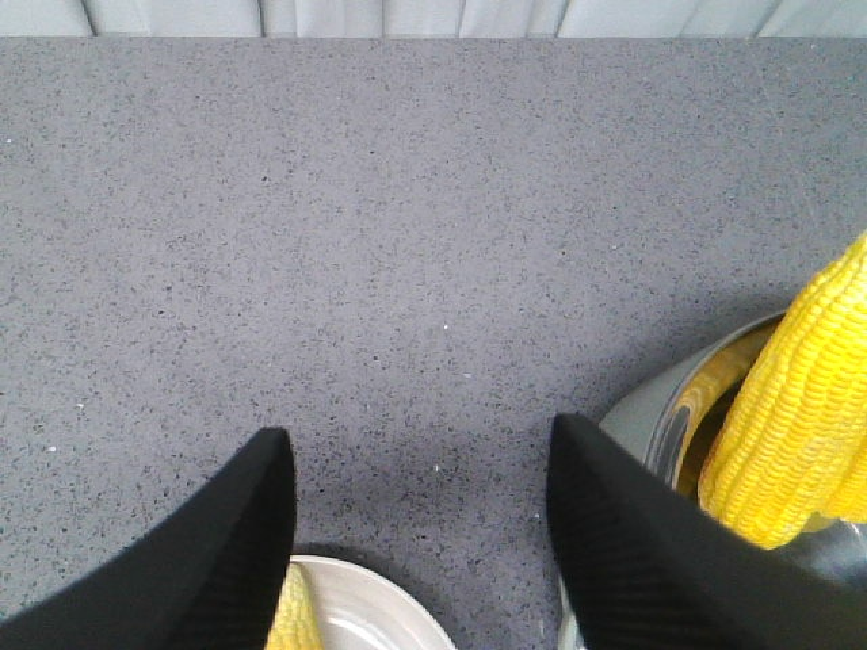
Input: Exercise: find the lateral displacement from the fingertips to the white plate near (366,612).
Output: Just about 2.4 cm to the left.
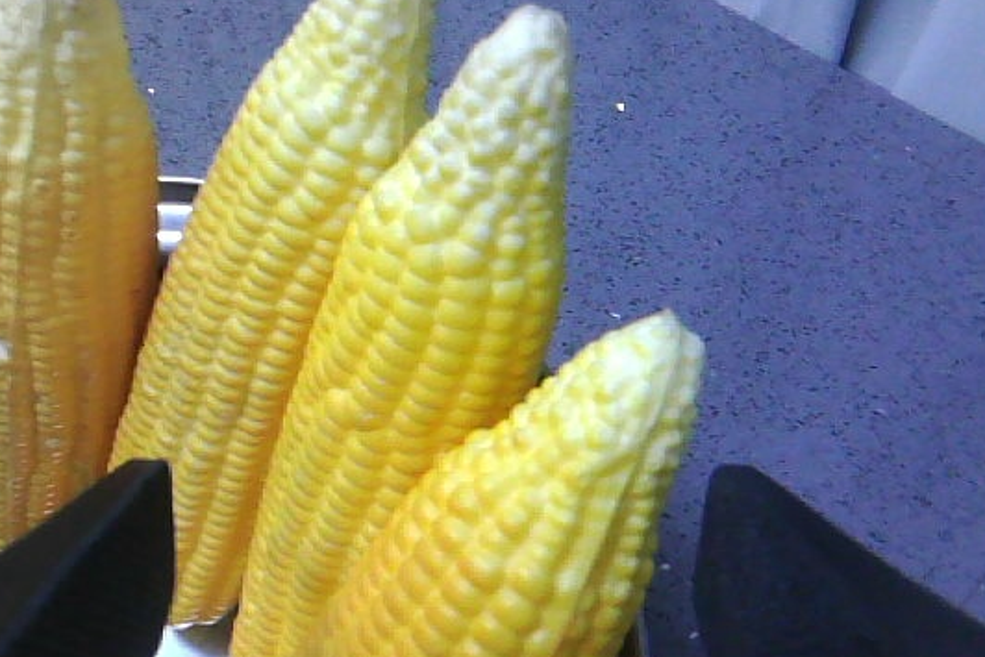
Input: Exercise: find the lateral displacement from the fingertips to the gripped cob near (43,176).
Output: Just about 7.4 cm to the left.
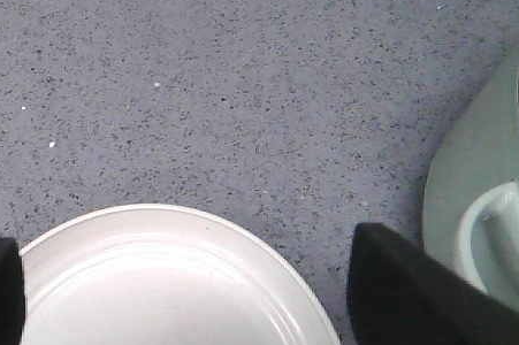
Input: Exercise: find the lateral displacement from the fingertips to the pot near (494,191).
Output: Just about 12.0 cm to the right.
